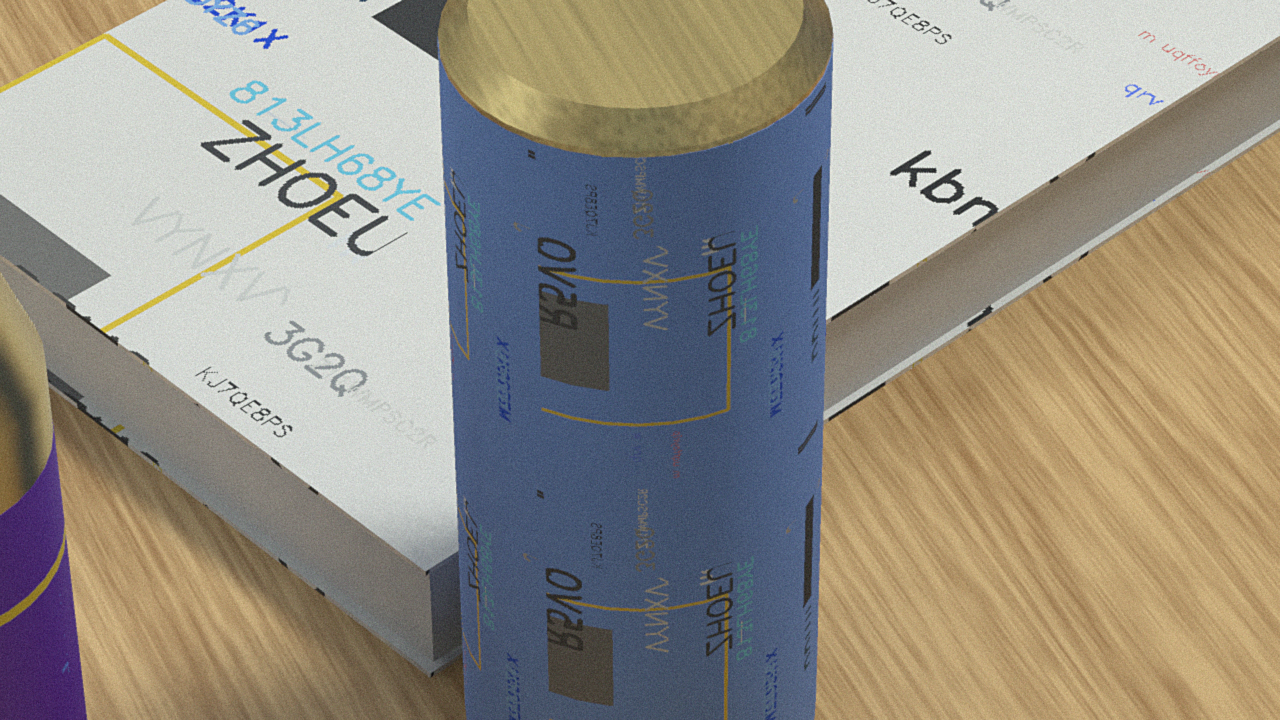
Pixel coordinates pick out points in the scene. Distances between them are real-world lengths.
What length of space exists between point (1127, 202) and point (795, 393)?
0.17 metres

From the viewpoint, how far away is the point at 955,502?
749mm

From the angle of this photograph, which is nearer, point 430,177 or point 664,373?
point 664,373

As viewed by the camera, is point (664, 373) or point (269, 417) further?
point (269, 417)

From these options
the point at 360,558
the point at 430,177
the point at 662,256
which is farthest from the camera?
the point at 430,177

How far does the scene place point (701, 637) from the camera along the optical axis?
2.182 feet

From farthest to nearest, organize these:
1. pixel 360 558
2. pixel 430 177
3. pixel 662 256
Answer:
pixel 430 177 > pixel 360 558 > pixel 662 256

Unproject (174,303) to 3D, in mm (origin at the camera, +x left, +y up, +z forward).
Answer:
(75, 9, 753)

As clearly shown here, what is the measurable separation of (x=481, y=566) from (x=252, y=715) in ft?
0.20

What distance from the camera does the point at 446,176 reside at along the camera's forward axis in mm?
635

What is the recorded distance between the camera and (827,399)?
2.504 ft

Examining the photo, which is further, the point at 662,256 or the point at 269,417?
the point at 269,417

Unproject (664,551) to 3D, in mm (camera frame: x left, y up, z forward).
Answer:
(-3, -27, 653)

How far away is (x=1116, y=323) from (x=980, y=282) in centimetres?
2.4

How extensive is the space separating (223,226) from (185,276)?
0.046ft

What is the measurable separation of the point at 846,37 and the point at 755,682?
16.6 centimetres

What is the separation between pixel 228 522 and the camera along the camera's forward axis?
745mm

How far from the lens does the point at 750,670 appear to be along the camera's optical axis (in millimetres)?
675

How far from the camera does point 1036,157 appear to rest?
0.78 meters

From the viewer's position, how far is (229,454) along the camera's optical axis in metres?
0.74

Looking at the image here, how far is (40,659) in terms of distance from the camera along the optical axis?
0.66m

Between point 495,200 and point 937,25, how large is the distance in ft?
0.67

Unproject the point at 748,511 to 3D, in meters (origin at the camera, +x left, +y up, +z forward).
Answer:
(-0.015, -0.021, 0.654)
